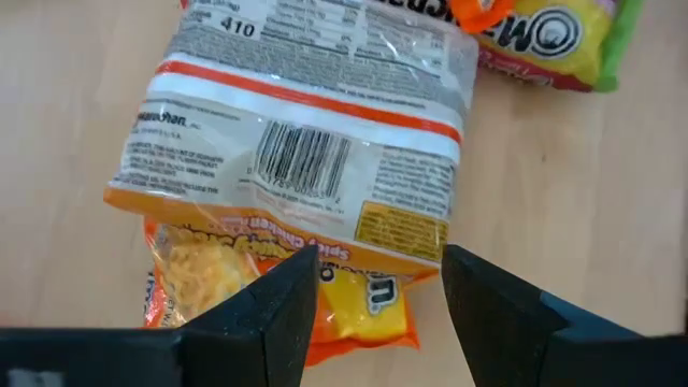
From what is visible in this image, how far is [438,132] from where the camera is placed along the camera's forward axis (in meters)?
0.135

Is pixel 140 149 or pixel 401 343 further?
pixel 401 343

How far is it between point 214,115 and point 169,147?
2.0cm

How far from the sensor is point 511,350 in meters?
0.069

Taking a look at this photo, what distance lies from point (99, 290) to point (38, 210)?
0.199 ft

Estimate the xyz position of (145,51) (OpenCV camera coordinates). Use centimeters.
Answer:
(-12.2, -8.8, 20.9)

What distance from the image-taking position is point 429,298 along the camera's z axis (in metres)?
0.182

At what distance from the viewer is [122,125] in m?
0.203

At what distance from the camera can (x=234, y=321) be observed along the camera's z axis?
0.198 feet

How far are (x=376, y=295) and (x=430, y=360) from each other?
42mm

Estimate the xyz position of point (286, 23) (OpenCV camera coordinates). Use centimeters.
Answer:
(-2.5, -7.2, 14.3)

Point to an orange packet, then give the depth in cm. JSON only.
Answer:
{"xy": [360, 305], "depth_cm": 18.3}

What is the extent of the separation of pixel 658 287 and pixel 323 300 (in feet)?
0.569

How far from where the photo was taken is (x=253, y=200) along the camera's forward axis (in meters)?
0.126

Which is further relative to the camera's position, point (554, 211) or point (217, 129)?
point (554, 211)

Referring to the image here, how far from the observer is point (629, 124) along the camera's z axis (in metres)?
0.190

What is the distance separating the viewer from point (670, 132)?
18.9 cm

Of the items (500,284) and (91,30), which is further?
(91,30)
